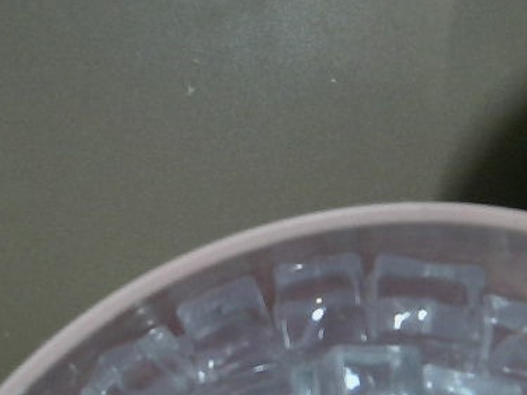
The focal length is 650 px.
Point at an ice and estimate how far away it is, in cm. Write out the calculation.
Location: (318, 311)
Opposite edges: (272, 309), (363, 296)
Apparent size = sqrt((363 - 272)^2 + (309 - 296)^2) = 92 px
Actual size ≈ 2.1 cm
Depth = focal length * actual size / apparent size = 650 * 2.1 / 92 = 14.8 cm
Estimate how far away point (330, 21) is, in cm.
20.9
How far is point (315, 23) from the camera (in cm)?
20.9
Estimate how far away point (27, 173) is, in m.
0.205
